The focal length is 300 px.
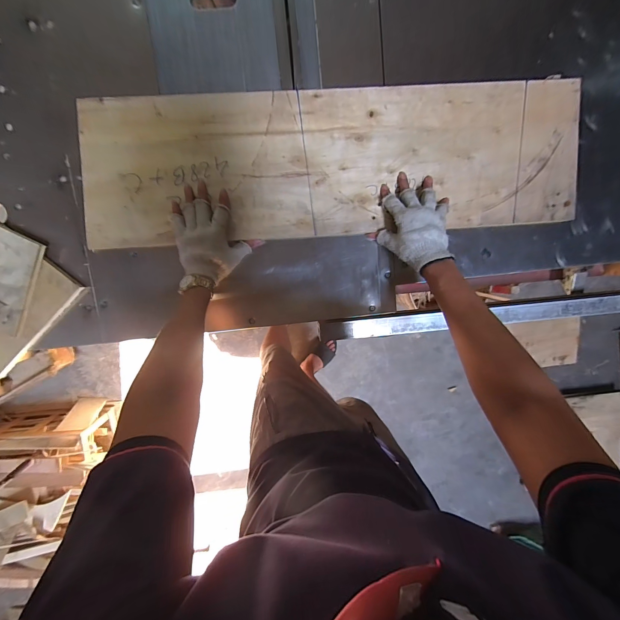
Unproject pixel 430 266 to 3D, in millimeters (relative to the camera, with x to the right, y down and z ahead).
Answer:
(194, -69, 483)

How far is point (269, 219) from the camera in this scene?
0.55m

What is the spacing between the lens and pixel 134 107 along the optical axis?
51.4cm

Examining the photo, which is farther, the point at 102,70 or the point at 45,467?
the point at 45,467

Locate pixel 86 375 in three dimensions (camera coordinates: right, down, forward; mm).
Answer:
(-962, 283, 1254)

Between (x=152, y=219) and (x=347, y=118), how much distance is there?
1.298ft

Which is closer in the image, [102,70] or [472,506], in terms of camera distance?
[102,70]

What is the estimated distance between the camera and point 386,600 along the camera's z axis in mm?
172

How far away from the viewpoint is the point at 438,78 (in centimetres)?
55.0

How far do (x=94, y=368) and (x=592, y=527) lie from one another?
1502 millimetres

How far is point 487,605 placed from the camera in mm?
187

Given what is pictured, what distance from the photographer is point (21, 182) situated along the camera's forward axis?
0.52 m

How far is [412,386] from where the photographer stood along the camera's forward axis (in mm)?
1336

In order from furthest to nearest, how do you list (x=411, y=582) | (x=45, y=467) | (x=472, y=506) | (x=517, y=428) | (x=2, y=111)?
(x=472, y=506)
(x=45, y=467)
(x=2, y=111)
(x=517, y=428)
(x=411, y=582)

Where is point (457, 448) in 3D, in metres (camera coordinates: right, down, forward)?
(0.658, 0.621, 1.334)

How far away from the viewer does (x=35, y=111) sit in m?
0.50

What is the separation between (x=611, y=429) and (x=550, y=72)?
151.5 cm

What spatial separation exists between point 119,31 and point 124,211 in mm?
298

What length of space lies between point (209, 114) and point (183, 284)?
303mm

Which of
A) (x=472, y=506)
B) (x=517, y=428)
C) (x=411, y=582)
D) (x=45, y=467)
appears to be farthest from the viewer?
(x=472, y=506)

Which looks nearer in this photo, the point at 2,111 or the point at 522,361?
the point at 522,361

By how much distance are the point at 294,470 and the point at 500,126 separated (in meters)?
0.69

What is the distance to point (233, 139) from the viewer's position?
20.81 inches
